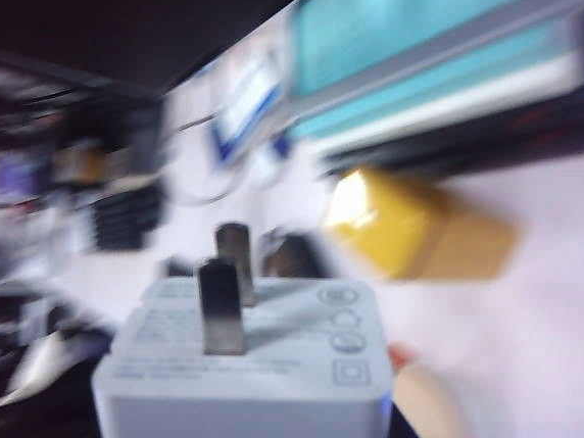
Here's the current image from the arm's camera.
Query: Does pixel column 82, row 240 or the charger near column 250, row 374 sit farther from the camera?
Result: pixel column 82, row 240
Query: Relative to pixel column 448, row 388, how far back does pixel column 64, row 242 sit? [mm]
Result: 1210
Query: What's the distance to pixel column 382, row 73 from the camera position? [mm]
Result: 380
Query: Give the 3D distance separating pixel column 64, row 242 and pixel column 448, row 388. [mm]
Result: 1526
Query: Based on this photo, what's the distance between the charger near column 250, row 374 and pixel column 82, row 240? [mm]
Result: 1531
Query: Report the depth value at pixel column 194, row 187. [mm]
Result: 886
Query: Which is the more faraway one, pixel column 481, row 322 or pixel column 3, row 200?
Result: pixel column 3, row 200
Query: What is the true 3D distance from pixel column 382, row 73 to pixel column 194, row 187? [mm]
Result: 572
